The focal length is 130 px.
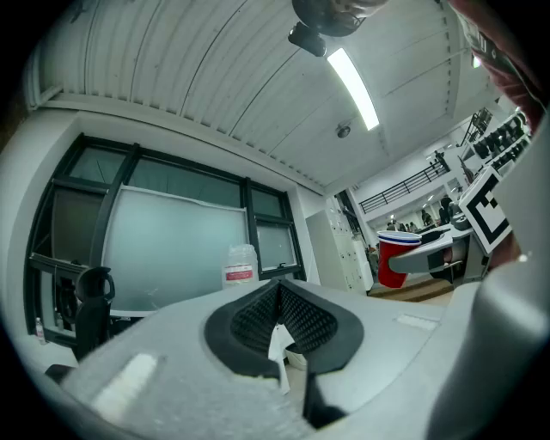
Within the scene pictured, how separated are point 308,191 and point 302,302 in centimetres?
298.0

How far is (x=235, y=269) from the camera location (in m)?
0.852

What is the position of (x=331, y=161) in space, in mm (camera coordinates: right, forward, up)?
(1131, 2442, 1161)

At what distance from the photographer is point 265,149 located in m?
1.961

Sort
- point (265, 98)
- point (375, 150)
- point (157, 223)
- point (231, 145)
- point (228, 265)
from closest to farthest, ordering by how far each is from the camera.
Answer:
1. point (228, 265)
2. point (157, 223)
3. point (265, 98)
4. point (231, 145)
5. point (375, 150)

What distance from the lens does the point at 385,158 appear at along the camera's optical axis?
2392 millimetres

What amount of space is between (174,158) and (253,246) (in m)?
1.594

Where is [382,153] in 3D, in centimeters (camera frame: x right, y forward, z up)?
(239.6, 225.8, 146.1)

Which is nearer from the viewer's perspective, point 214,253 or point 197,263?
point 197,263

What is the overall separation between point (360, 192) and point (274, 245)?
7.535 meters

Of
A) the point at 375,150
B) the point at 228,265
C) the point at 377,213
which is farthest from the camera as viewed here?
the point at 377,213

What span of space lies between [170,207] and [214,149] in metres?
0.899

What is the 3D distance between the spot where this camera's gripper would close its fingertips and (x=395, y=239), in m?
0.163

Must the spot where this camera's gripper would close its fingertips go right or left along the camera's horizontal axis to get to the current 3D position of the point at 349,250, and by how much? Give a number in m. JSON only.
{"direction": "right", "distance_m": 1.213}

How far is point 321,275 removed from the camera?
1.844m

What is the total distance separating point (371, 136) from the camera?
184.7 cm

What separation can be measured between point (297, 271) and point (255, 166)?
1899 millimetres

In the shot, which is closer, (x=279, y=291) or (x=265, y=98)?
(x=279, y=291)

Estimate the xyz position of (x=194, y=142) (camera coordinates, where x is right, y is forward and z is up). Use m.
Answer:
(-0.997, 1.294, 0.926)

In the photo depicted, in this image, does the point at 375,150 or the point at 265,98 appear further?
the point at 375,150

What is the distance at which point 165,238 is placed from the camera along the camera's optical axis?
106.8 centimetres

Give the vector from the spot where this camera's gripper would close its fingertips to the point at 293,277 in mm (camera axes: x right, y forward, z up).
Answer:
(295, 2081, -1008)

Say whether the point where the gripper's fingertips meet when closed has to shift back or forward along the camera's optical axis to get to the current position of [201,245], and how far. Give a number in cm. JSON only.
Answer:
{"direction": "forward", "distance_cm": 119.8}

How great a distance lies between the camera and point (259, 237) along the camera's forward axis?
74.19 inches

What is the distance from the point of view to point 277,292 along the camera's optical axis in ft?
0.325

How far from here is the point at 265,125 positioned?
5.195 ft

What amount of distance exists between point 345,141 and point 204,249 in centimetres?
274.4
